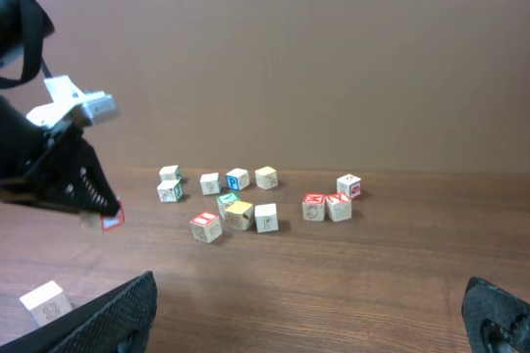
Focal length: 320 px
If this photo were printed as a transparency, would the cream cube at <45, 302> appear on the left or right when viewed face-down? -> right
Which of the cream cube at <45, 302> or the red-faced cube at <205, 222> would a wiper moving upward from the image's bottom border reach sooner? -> the cream cube
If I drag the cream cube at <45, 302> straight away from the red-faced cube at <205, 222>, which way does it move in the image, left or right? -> left
